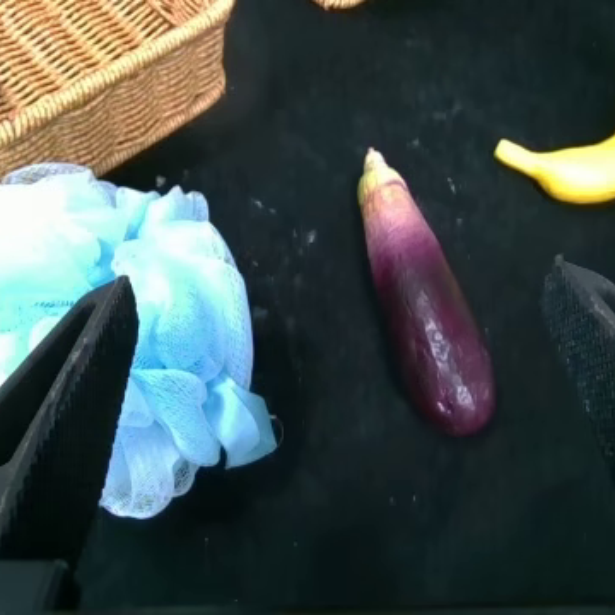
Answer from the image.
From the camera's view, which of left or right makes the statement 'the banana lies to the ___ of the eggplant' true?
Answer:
Right
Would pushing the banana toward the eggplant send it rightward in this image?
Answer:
No
